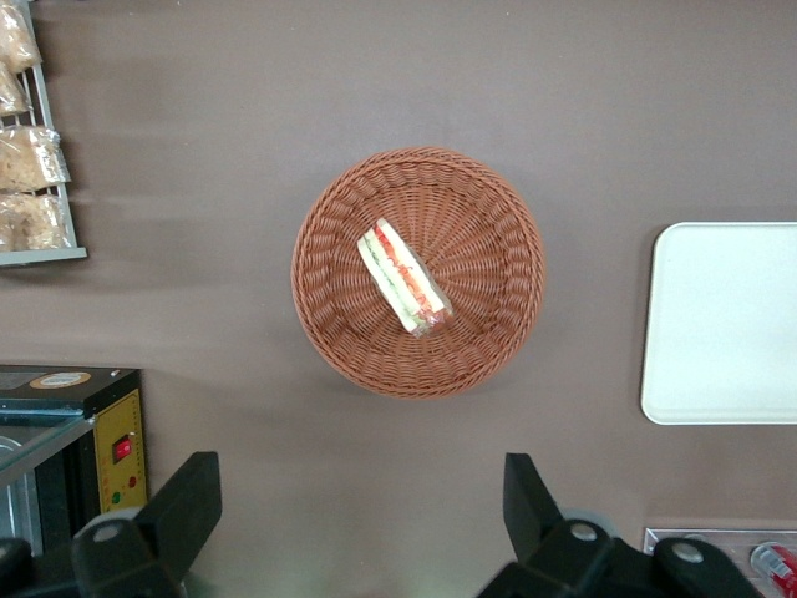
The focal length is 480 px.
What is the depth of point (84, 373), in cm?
60.6
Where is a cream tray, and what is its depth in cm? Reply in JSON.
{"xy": [722, 324], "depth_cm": 62.2}
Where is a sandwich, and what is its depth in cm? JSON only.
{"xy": [404, 278], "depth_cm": 51.8}
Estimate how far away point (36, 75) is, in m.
0.553
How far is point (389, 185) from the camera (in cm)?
57.6
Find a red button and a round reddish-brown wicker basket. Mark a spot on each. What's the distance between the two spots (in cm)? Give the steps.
Red button: at (118, 449), depth ~ 58.9 cm
Round reddish-brown wicker basket: at (498, 237), depth ~ 58.8 cm
Gap across the image ~ 53.2 cm
Depth gap = 58.9 - 58.8 = 0.1 cm
Total distance = sqrt(gap across the image**2 + depth gap**2) = sqrt(53.2**2 + 0.1**2) = 53.2 cm
